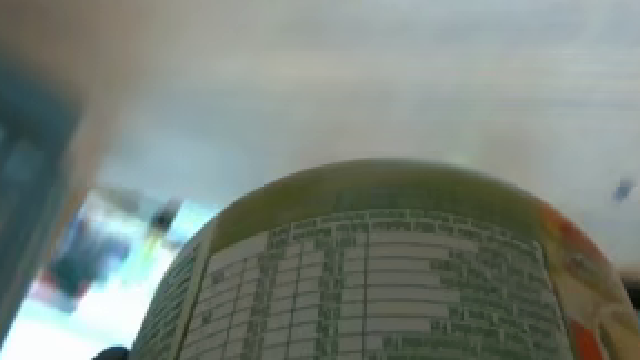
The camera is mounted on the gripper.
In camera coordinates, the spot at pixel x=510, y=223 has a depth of 8 centimeters.
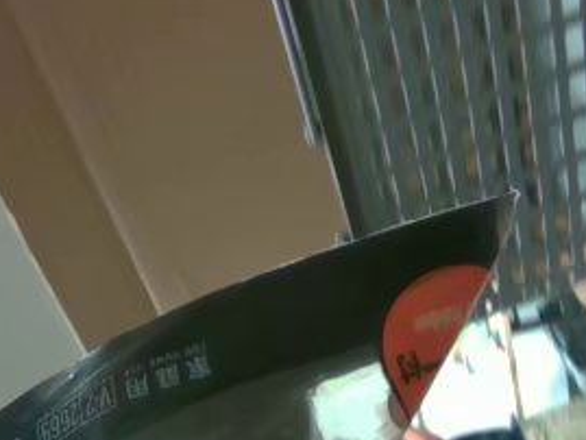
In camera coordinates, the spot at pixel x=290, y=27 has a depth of 50 centimeters.
